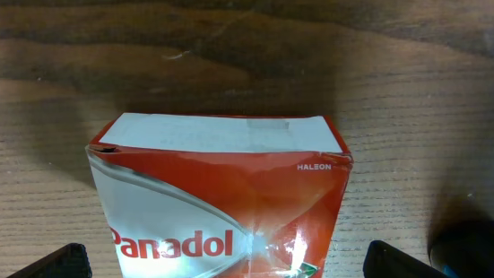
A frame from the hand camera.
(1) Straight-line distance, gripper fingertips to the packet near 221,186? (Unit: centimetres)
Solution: I estimate 3 cm.
